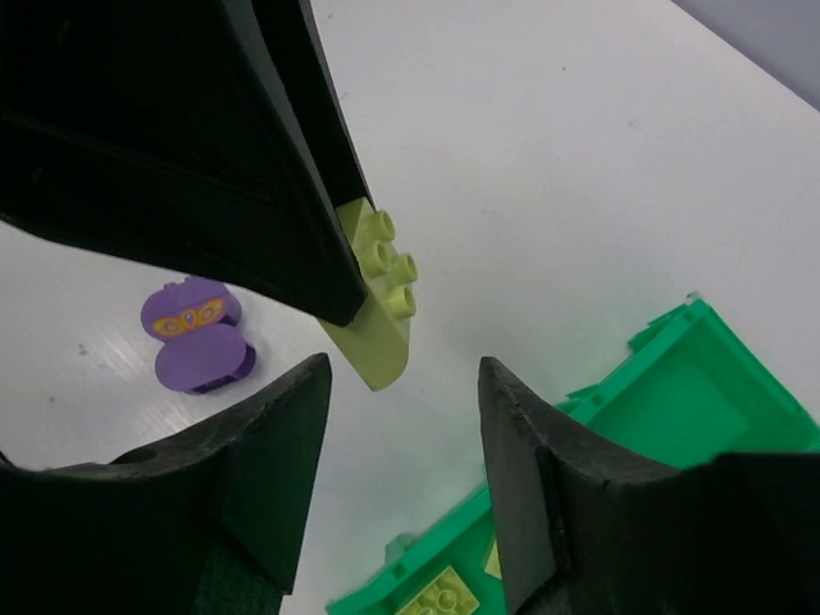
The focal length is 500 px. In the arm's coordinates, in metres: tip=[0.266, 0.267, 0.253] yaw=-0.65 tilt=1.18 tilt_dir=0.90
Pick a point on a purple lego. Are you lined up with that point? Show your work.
Purple lego: at (192, 314)
Where the gripper would land if lowered vertically: (402, 367)
Offset right in the picture ~ -0.147 m
Offset up in the picture ~ 0.071 m
Picture right, in the arm's axes = (cos(yaw), sin(yaw)) = (cos(-0.65), sin(-0.65)) = (0.796, -0.605)
Picture up, in the arm's axes = (-sin(yaw), cos(yaw)) = (0.605, 0.796)
Move = offset right * picture right + offset up * picture up = -0.147 * (0.796, -0.605) + 0.071 * (0.605, 0.796) = (-0.074, 0.145) m
Target = tip + move = (0.266, 0.267) + (-0.074, 0.145) = (0.192, 0.412) m
Length of the move = sqrt((-0.074)**2 + 0.145**2) = 0.163 m
Lined up (within 0.02 m)? 0.163 >= 0.02, so no
